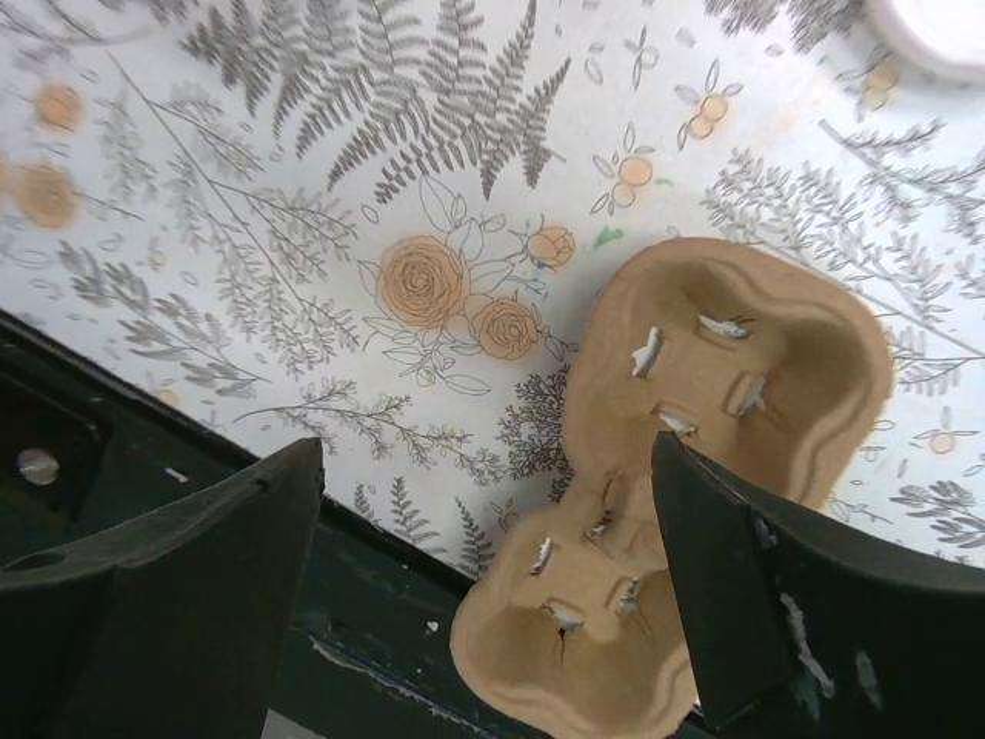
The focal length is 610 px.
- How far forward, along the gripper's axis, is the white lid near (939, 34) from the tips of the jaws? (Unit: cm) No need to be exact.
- 14 cm in the pointing direction.
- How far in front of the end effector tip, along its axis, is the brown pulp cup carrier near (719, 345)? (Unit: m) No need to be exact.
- Estimated 0.09 m.
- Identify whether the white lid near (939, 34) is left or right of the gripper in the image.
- Right for the white lid near (939, 34).
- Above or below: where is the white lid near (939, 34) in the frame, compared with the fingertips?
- The white lid near (939, 34) appears above the fingertips in the frame.
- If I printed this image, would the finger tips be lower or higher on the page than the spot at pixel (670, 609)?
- The finger tips are higher in the image.
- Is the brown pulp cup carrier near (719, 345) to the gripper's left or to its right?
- Looks like right.
